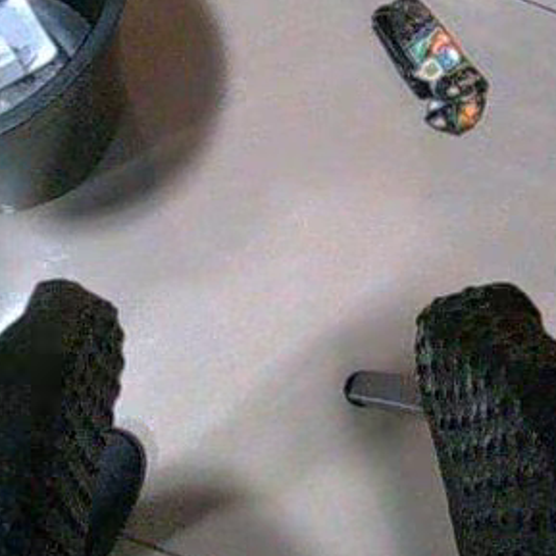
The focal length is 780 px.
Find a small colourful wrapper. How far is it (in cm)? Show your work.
Position in the image: (429, 66)
Edge pixels: (404, 80), (461, 48)
Apparent size = √((461 − 404)² + (80 − 48)²) = 65 px
True size ≈ 5.5 cm
Distance = focal length × true size / apparent size = 780 × 5.5 / 65 = 66.0 cm
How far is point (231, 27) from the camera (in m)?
0.657
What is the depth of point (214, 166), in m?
0.643
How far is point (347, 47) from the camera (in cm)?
65.6
